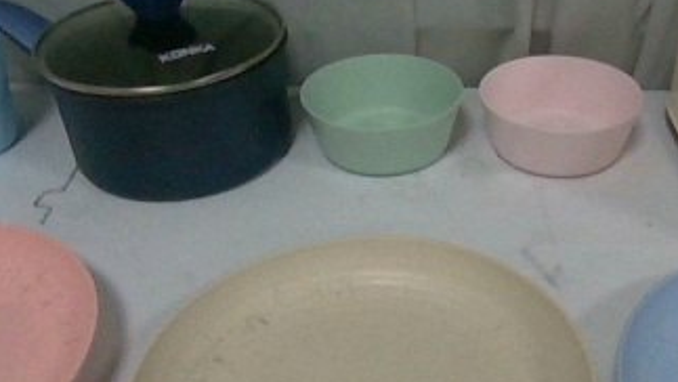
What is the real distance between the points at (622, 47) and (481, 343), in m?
0.33
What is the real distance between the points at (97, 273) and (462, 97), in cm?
28.2
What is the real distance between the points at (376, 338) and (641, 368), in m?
0.14
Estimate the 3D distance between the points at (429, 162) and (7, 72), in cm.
31.6
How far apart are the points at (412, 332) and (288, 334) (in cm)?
6.9
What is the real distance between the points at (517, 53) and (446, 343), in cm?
29.8
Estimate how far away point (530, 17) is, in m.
0.64
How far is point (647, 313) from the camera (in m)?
0.44
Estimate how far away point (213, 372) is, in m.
0.43
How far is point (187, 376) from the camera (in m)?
0.42
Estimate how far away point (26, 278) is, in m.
0.48
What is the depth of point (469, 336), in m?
0.45
